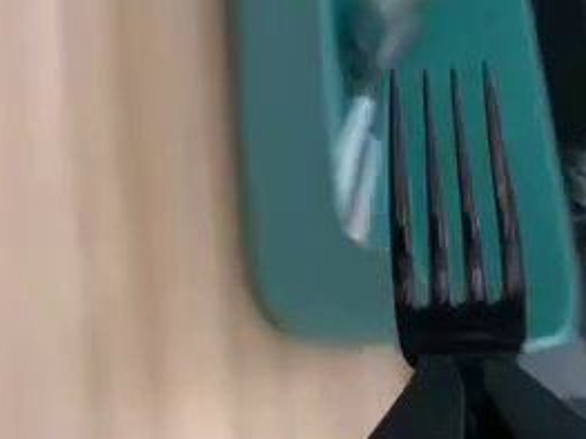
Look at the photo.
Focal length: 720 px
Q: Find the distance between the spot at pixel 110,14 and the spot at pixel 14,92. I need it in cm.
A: I get 4.9 centimeters.
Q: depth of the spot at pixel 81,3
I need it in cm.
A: 23.7 centimeters, roughly.
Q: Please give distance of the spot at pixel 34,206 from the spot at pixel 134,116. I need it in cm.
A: Approximately 5.0 centimeters.
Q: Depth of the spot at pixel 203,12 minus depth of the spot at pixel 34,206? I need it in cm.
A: It's 7.5 centimeters deeper.
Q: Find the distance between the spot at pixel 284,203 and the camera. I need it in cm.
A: 24.8 centimeters or so.
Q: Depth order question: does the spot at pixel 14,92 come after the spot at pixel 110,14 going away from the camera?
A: No
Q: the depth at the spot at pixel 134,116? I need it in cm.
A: Roughly 24.2 centimeters.
